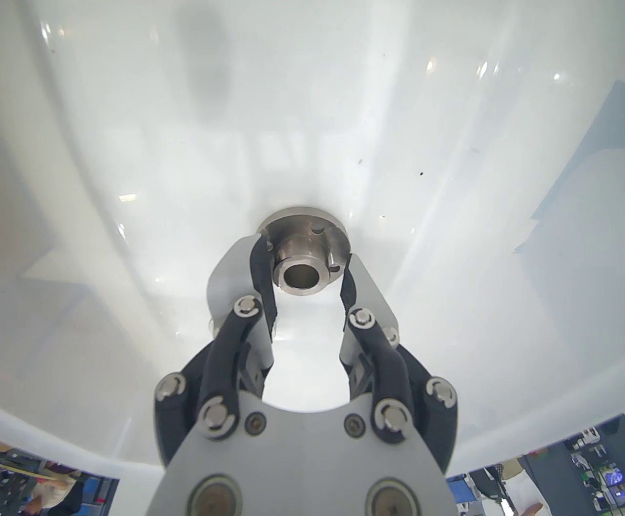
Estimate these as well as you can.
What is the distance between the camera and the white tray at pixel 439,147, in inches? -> It's about 4 inches away.
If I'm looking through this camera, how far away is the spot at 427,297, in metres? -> Roughly 0.17 metres from the viewpoint.
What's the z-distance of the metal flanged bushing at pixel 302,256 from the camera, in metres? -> It's 0.12 metres away.
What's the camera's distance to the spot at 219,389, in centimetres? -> It's about 6 centimetres away.
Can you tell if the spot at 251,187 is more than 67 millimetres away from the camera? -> Yes
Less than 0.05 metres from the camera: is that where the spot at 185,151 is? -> No
